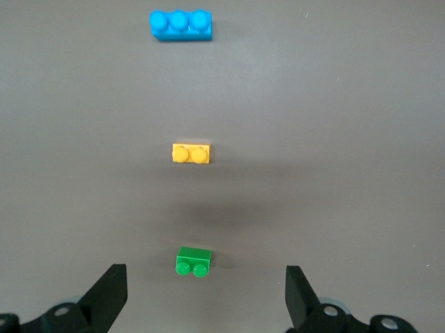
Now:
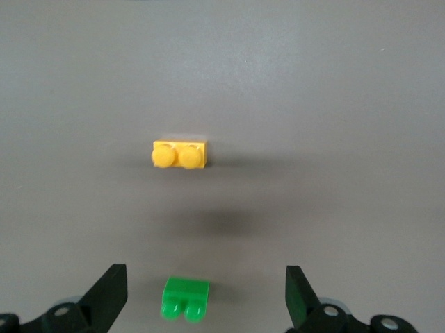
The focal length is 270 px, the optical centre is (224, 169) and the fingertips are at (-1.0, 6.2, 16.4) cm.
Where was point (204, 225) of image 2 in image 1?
[209, 207]
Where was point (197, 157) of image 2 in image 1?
[204, 155]
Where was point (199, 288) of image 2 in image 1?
[203, 255]
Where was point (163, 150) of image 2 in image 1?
[179, 150]
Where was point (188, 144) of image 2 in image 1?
[198, 146]
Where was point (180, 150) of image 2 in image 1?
[192, 150]
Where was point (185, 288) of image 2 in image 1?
[193, 254]
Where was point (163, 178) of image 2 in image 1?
[178, 171]
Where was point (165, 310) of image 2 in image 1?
[178, 268]
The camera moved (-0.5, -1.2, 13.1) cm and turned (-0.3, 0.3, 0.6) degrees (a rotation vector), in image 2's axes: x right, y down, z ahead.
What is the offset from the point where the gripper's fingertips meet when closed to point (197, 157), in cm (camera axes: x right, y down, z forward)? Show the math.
In image 1: (204, 155)
Lens distortion: small
With the camera's turn undone = (204, 155) rotated by (0.3, -0.3, -0.6) degrees = (202, 154)
Disparity in x = 202 - 197 = 5 px, too small to triangulate
Estimated depth: about 32.0 cm
Right of the camera = (x - centre x) * depth / focal length = (197 - 224) * 32.0 / 270 = -3.2 cm
Down from the camera = (y - centre y) * depth / focal length = (157 - 169) * 32.0 / 270 = -1.4 cm
Offset = (right, down, depth) - fingertips = (-3.2, -1.4, 32.0) - (-1.0, 6.2, 16.4) = (-2.2, -7.6, 15.6) cm
Between the fingers? no
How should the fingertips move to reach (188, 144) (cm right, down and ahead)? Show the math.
In image 1: (198, 146)
Lens distortion: small
With the camera's turn undone = (198, 146) rotated by (0.3, -0.3, -0.6) degrees = (196, 145)
Disparity in x = 196 - 188 = 8 px, too small to triangulate
Estimated depth: about 32.8 cm
Right of the camera = (x - centre x) * depth / focal length = (188 - 224) * 32.8 / 270 = -4.4 cm
Down from the camera = (y - centre y) * depth / focal length = (144 - 169) * 32.8 / 270 = -3.0 cm
Offset = (right, down, depth) - fingertips = (-4.4, -3.0, 32.8) - (-1.0, 6.2, 16.4) = (-3.4, -9.2, 16.4) cm
Between the fingers? no
